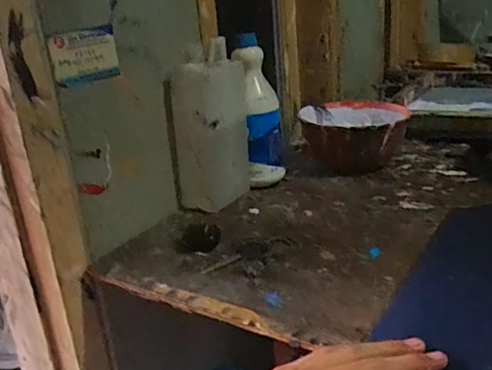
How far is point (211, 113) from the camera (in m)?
0.671
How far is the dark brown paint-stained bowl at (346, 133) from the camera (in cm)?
84.3
